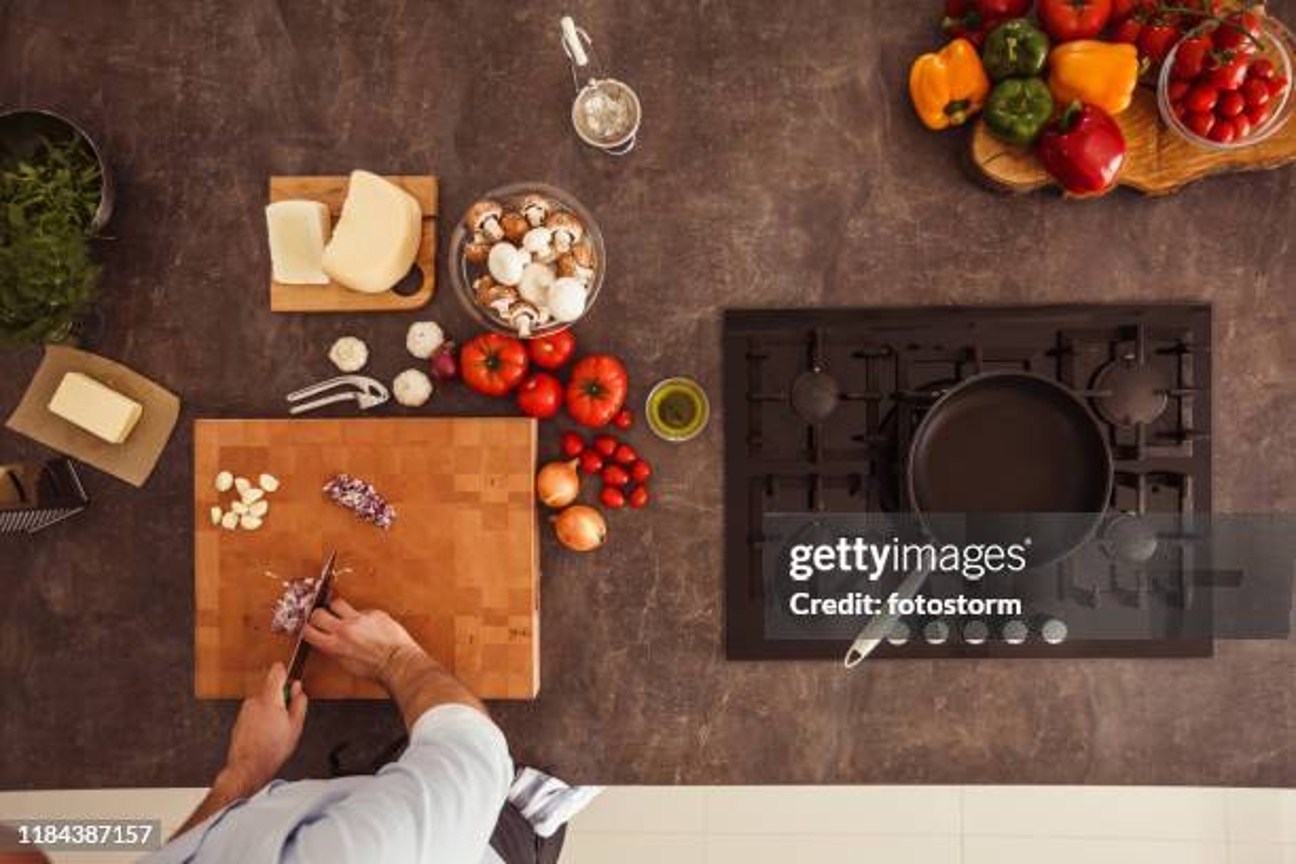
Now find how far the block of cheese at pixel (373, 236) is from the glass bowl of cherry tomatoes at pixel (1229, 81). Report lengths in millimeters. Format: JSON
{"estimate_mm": 1137}

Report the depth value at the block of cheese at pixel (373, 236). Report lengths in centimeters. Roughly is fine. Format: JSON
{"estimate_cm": 144}

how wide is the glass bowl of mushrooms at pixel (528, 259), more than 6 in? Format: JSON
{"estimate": true}

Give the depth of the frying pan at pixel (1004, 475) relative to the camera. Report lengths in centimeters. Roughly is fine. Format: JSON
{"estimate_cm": 148}

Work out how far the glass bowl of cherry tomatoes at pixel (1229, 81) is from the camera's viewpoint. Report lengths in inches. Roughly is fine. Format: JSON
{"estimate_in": 54}

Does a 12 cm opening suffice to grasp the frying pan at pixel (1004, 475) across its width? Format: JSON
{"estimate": false}

